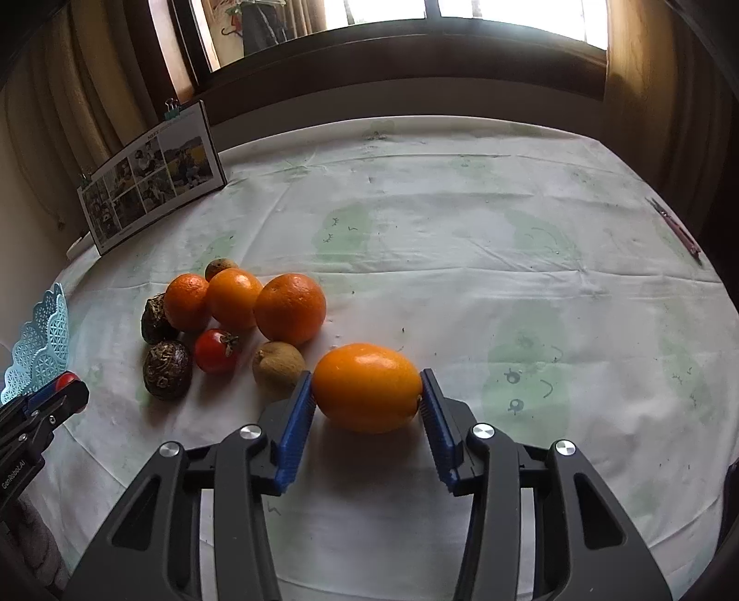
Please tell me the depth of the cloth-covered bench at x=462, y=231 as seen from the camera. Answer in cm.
Depth: 19cm.
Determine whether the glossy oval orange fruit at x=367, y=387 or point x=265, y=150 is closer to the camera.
the glossy oval orange fruit at x=367, y=387
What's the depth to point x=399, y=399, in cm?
10cm, roughly.
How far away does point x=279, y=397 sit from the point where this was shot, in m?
Close to 0.13m.
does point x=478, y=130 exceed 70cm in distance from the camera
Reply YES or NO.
NO.
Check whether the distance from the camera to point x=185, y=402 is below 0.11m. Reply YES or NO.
NO.
